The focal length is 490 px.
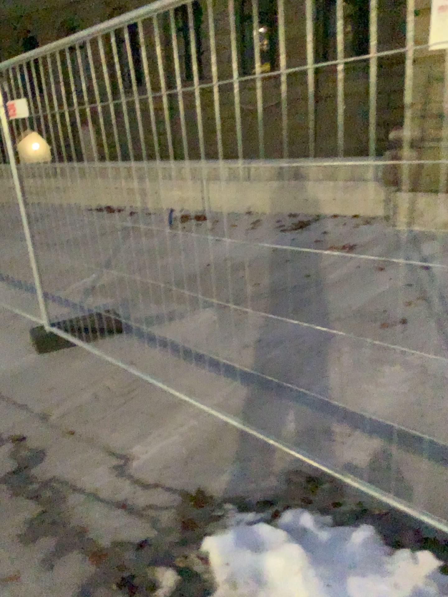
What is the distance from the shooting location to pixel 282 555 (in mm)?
1630

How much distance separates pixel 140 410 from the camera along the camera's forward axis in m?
2.79

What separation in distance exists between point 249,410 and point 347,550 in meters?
1.09

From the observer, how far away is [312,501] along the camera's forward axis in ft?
6.47

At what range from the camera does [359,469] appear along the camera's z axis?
2107 millimetres

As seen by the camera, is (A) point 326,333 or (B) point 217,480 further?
(A) point 326,333

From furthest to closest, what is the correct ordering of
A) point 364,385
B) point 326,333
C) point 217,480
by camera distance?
point 326,333 > point 364,385 > point 217,480

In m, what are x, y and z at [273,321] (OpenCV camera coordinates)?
(0.40, 0.24, 3.89)

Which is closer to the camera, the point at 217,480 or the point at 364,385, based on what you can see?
the point at 217,480

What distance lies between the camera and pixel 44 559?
1.84 m

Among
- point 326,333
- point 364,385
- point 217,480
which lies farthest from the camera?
point 326,333

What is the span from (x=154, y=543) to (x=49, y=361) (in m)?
1.98

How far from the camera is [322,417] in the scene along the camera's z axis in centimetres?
259

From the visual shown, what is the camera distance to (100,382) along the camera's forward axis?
3145 millimetres

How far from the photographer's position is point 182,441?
2.47 metres

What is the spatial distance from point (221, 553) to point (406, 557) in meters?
0.61

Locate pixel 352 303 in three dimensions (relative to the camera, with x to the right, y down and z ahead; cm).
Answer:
(109, 9, 414)

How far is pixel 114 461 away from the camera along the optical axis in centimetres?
236

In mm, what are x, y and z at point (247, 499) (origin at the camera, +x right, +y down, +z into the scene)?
(100, 855, 2025)

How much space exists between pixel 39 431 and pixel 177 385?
2.69ft

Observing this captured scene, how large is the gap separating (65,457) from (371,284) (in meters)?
3.16

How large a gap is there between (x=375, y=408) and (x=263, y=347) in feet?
3.27
